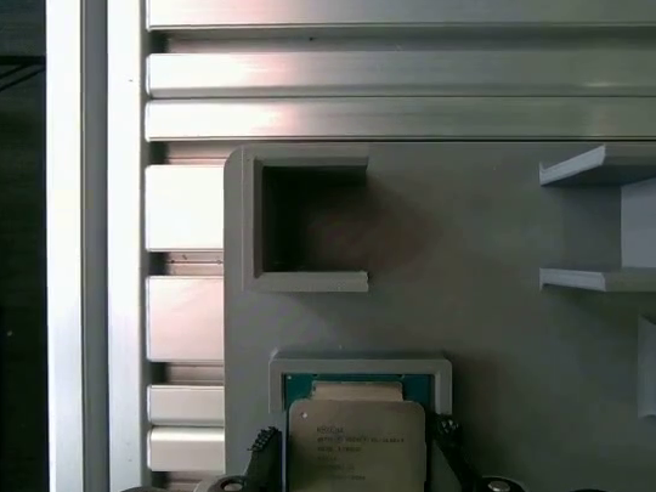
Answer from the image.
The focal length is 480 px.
camera to the spot at pixel (306,190) distance pls
A. 0.09 m B. 0.17 m
B.
Let me know the depth of the cpu near (358,462).
A. 0.22 m B. 0.15 m
B.
please estimate depth for the spot at pixel (74,312)
A. 0.17 m B. 0.06 m C. 0.10 m
A.
How far from the spot at pixel (74,312) is the cpu near (358,462)?
A. 0.18 m B. 0.11 m
B.
How far does the camera sit from the spot at pixel (395,136)?
A. 0.12 m B. 0.17 m
B.
What depth would a depth sensor at the camera report for the spot at pixel (429,117)?
A. 0.17 m B. 0.30 m
A.
